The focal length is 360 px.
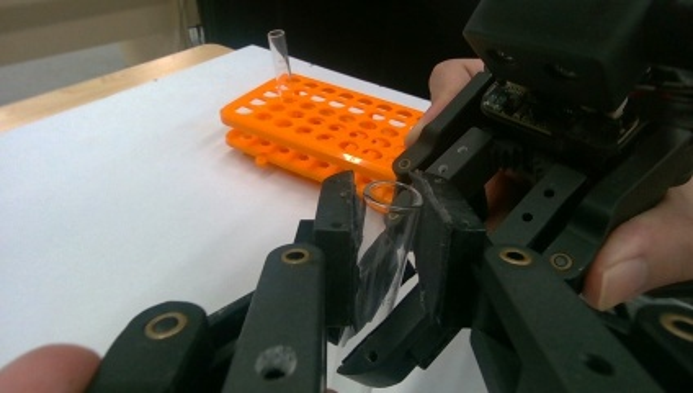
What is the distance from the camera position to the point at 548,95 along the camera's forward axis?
111 mm

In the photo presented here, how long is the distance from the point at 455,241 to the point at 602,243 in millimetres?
52

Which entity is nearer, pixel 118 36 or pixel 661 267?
pixel 661 267

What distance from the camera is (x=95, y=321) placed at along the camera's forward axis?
220 mm

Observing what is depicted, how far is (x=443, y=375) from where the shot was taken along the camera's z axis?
21.7cm

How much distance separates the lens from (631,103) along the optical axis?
0.332 ft

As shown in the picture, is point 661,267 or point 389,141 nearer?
point 661,267

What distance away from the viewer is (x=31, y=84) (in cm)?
155.6

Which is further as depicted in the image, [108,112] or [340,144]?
[108,112]

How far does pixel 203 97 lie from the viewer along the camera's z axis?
452 millimetres

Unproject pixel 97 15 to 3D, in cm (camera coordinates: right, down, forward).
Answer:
(-97.1, -70.6, 137.2)

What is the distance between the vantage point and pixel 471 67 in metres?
0.163

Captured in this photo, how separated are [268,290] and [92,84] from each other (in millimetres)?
576

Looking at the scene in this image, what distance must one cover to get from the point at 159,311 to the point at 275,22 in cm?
142.5

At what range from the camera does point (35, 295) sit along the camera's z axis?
22.9 cm

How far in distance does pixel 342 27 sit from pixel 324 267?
1.225 m

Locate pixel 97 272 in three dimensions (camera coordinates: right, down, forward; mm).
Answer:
(-174, 53, 246)
